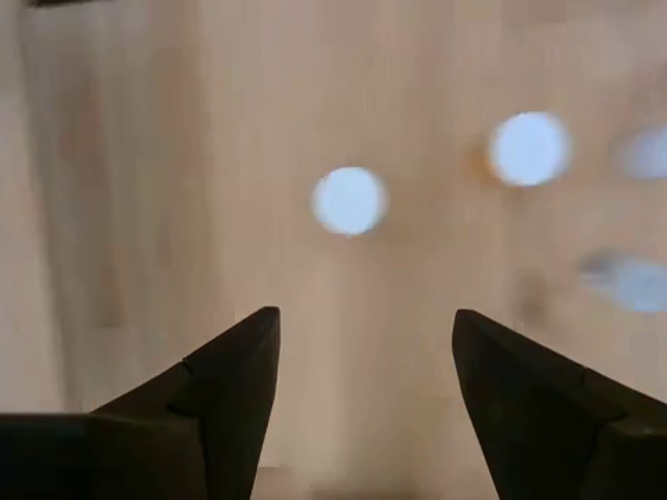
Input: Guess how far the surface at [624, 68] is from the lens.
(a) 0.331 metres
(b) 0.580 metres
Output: (a) 0.331 metres
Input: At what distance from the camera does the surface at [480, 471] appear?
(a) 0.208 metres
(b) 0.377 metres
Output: (b) 0.377 metres
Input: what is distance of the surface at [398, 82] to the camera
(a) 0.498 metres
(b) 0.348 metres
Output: (b) 0.348 metres
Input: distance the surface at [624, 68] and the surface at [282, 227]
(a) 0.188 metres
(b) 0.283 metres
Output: (b) 0.283 metres
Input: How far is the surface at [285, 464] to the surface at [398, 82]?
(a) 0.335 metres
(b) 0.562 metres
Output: (a) 0.335 metres
